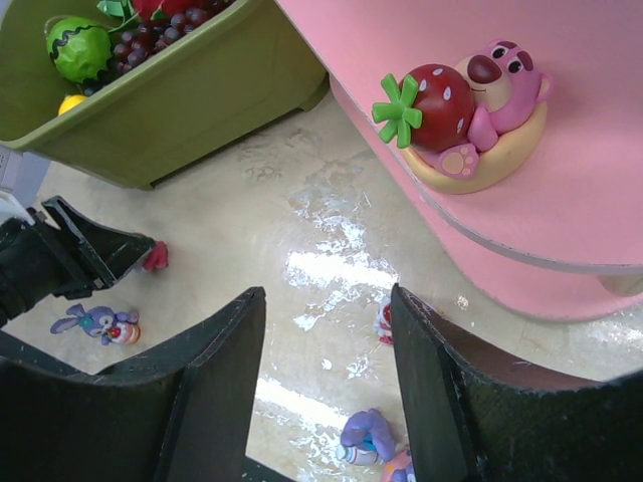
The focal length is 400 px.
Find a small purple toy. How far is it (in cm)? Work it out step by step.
Location: (101, 321)
Edge pixels: (94, 337), (99, 306)
Size in pixels = √((99 − 94)² + (337 − 306)²) = 31 px
True size ≈ 3.6 cm
Depth = focal length × true size / size in pixels = 400 × 3.6 / 31 = 46.5 cm
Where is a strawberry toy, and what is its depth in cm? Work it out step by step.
Location: (429, 109)
Edge pixels: (387, 102), (474, 112)
Size in pixels = √((474 − 387)² + (112 − 102)²) = 88 px
True size ≈ 3.1 cm
Depth = focal length × true size / size in pixels = 400 × 3.1 / 88 = 14.1 cm
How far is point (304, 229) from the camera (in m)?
0.429
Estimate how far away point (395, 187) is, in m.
0.401
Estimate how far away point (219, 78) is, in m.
0.379
